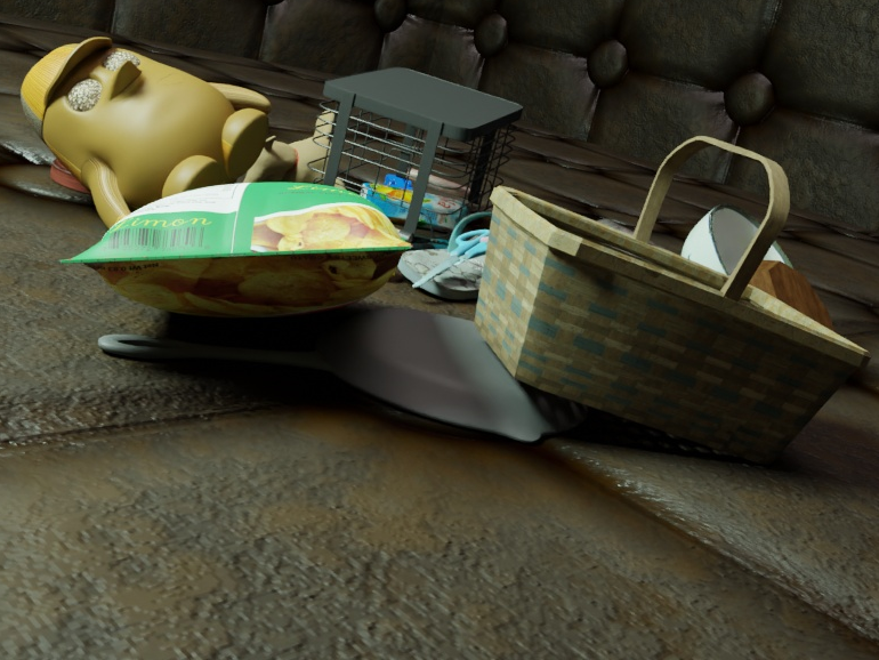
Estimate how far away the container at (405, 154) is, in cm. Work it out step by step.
Opposite edges: (328, 149), (510, 149)
Real size ≈ 19.5 cm
Size in the image = 510 - 328 = 182 px
Focal length ≈ 1050 px
Depth = focal length * real size / size in the image = 1050 * 19.5 / 182 = 112.5 cm
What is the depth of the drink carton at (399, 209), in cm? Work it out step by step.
Opposite edges: (359, 192), (466, 213)
Real size ≈ 12.8 cm
Size in the image = sqrt((466 - 359)^2 + (213 - 192)^2) = 109 px
Depth = focal length * real size / size in the image = 1050 * 12.8 / 109 = 123.3 cm
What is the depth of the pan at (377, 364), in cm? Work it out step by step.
Opposite edges: (102, 336), (565, 432)
Real size ≈ 31.6 cm
Size in the image = sqrt((565 - 102)^2 + (432 - 336)^2) = 473 px
Depth = focal length * real size / size in the image = 1050 * 31.6 / 473 = 70.1 cm
